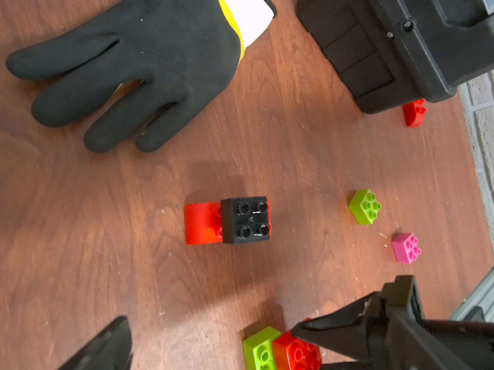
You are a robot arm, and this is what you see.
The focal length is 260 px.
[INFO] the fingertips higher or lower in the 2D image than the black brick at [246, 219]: lower
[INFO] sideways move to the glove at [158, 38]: left: 0.09 metres
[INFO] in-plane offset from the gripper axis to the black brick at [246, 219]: left: 0.01 metres, down: 0.03 metres
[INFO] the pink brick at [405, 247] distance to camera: 0.38 metres
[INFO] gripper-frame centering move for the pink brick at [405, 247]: right: 0.21 metres, down: 0.18 metres
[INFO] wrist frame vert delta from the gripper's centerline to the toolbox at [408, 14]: up: 0.10 metres
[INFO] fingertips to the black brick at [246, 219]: 0.10 metres
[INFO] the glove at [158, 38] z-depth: 0.22 metres
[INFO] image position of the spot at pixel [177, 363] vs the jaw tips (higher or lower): lower
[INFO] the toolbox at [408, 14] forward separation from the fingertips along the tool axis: 0.25 metres
